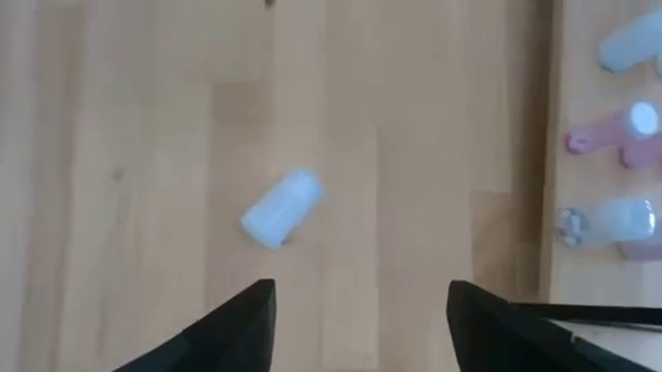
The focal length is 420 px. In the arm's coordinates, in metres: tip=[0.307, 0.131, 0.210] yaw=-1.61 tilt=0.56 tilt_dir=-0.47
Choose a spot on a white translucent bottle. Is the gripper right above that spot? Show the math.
White translucent bottle: at (618, 220)
Where the gripper would land: (263, 293)
Error right in the image ≈ 0.248 m
Error up in the image ≈ 0.054 m
Image right, in the arm's axes = (cos(yaw), sin(yaw)) = (cos(-1.61), sin(-1.61)) = (-0.039, -0.999)
Image up, in the arm's axes = (-sin(yaw), cos(yaw)) = (0.999, -0.039)
Move = error right * image right + error up * image up = 0.248 * (-0.039, -0.999) + 0.054 * (0.999, -0.039) = (0.044, -0.250) m
Goal = tip + move = (0.307, 0.131) + (0.044, -0.250) = (0.351, -0.119) m
Length of the move = sqrt(0.044^2 + (-0.250)^2) = 0.254 m
Lined up (within 0.02 m)? 0.254 >= 0.02, so no
